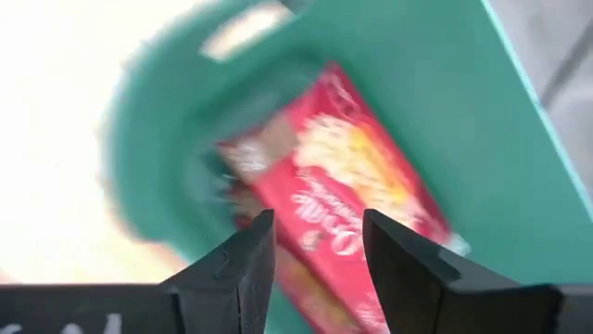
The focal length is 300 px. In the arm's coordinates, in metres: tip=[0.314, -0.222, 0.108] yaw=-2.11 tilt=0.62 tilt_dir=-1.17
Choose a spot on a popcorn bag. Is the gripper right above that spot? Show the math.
Popcorn bag: at (320, 162)
Going straight down, the gripper lands at: (246, 214)
Offset right in the image ≈ 0.030 m
Offset up in the image ≈ 0.032 m
Image right, in the arm's axes = (cos(yaw), sin(yaw)) = (cos(-2.11), sin(-2.11)) = (-0.513, -0.858)
Image up, in the arm's axes = (-sin(yaw), cos(yaw)) = (0.858, -0.513)
Move = offset right * image right + offset up * image up = 0.030 * (-0.513, -0.858) + 0.032 * (0.858, -0.513) = (0.012, -0.042) m
Goal = tip + move = (0.314, -0.222) + (0.012, -0.042) = (0.326, -0.264) m
Distance to move = sqrt(0.012^2 + (-0.042)^2) = 0.044 m
Lined up (within 0.02 m)? 0.044 >= 0.02, so no
